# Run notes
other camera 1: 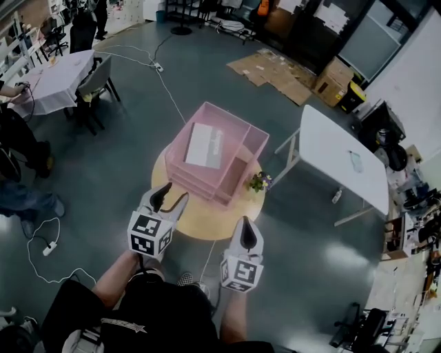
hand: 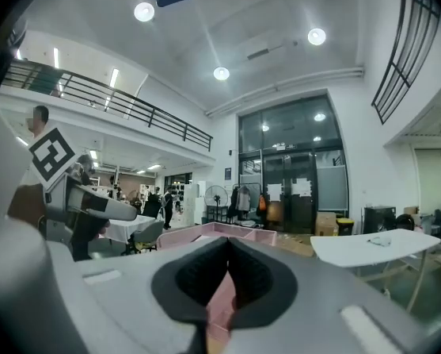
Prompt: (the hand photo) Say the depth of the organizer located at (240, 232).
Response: about 0.50 m

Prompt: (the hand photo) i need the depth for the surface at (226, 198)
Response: about 4.04 m

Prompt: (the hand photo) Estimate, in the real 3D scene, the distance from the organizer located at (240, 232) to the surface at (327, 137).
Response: about 4.07 m

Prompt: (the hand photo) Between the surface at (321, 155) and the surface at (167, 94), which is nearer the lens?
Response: the surface at (321, 155)

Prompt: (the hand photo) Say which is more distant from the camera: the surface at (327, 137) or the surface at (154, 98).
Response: the surface at (154, 98)

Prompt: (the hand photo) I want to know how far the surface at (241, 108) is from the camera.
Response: about 4.41 m

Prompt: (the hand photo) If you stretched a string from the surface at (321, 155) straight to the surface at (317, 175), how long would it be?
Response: about 0.64 m

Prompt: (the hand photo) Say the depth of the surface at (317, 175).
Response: about 2.79 m

